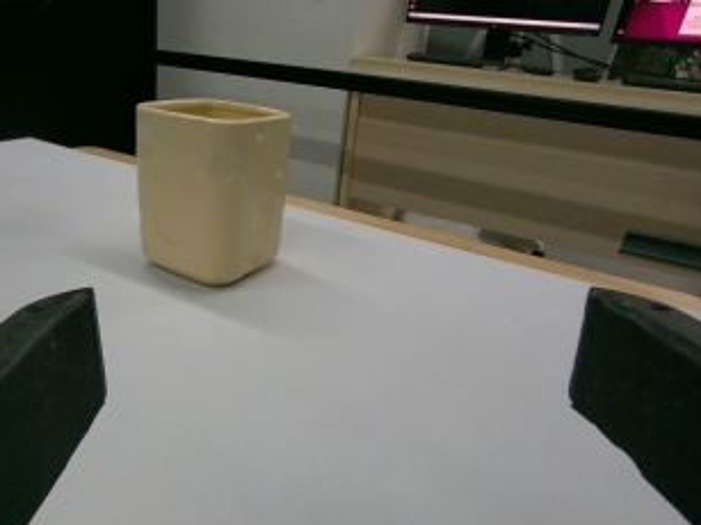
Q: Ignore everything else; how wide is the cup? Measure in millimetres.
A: approx. 99 mm
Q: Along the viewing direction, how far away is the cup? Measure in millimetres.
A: approx. 297 mm
